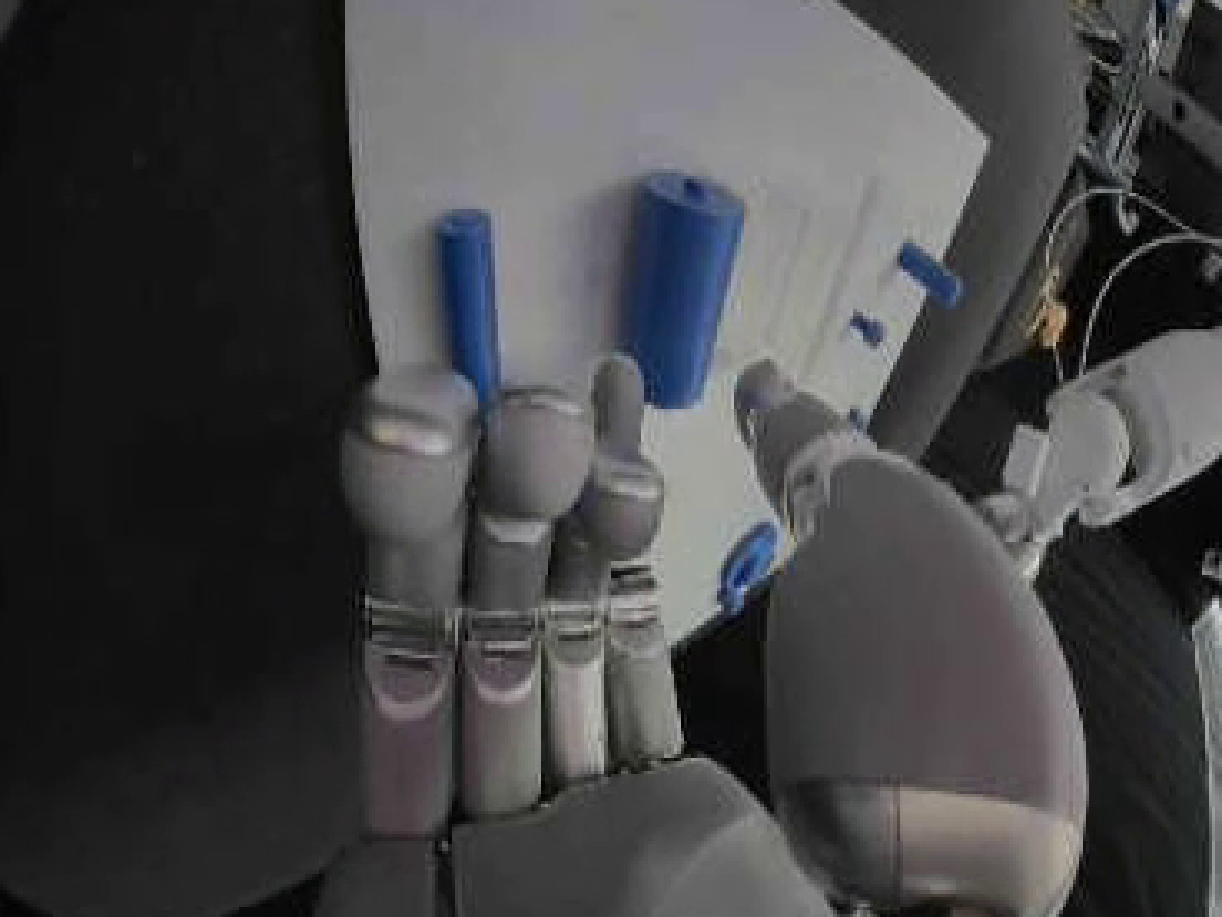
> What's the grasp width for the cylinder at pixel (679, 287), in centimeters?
Something like 3.2 cm.
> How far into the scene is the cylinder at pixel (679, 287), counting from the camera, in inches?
5.0 in from the camera.
